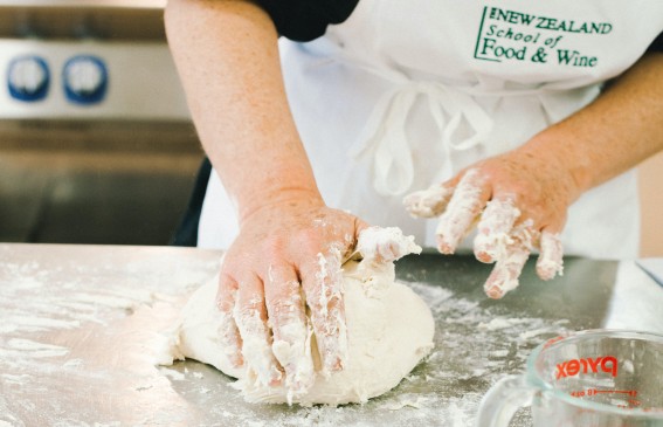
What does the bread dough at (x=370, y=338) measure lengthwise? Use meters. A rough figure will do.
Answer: Around 0.3 m
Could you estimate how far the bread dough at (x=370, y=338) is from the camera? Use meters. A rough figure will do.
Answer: Around 1.3 m
